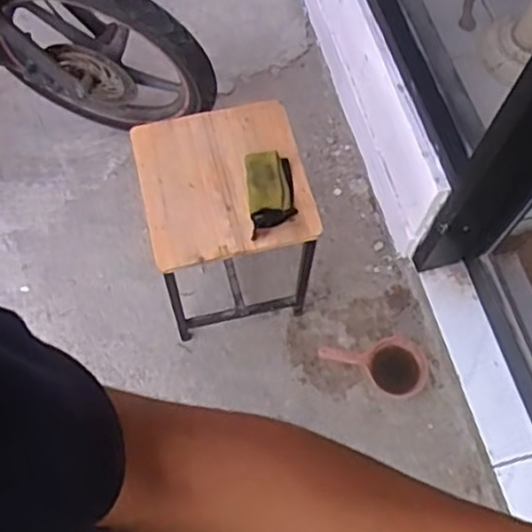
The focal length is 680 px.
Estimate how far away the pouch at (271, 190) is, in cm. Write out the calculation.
Endpoints: (265, 150), (275, 228)
Real span ≈ 13.2 cm
Span in the image = √((275 − 265)² + (228 − 150)²) = 79 px
Distance = focal length × real span / span in the image = 680 × 13.2 / 79 = 113.6 cm
